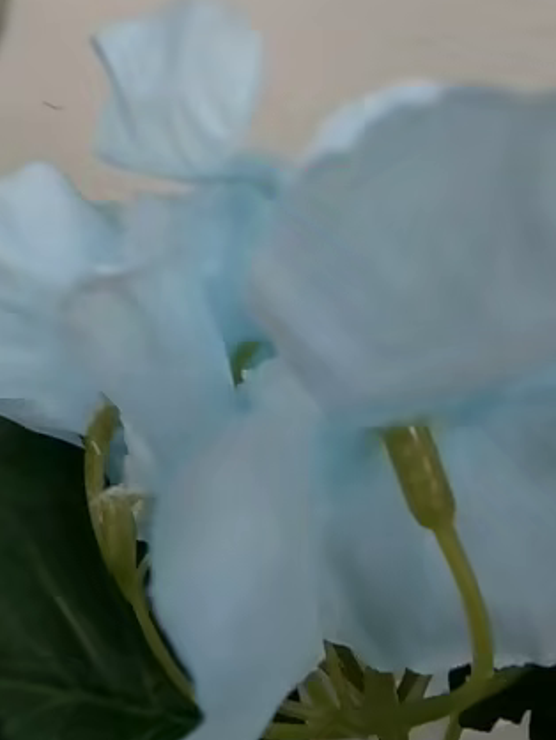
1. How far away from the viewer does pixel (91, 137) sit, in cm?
17.5
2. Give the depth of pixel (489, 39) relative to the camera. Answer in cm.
17.7
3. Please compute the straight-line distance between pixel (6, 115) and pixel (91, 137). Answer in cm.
2.5
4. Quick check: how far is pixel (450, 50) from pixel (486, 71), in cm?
1.1
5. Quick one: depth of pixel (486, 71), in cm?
17.6
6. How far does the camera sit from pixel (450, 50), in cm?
17.6
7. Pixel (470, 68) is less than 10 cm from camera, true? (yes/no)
no
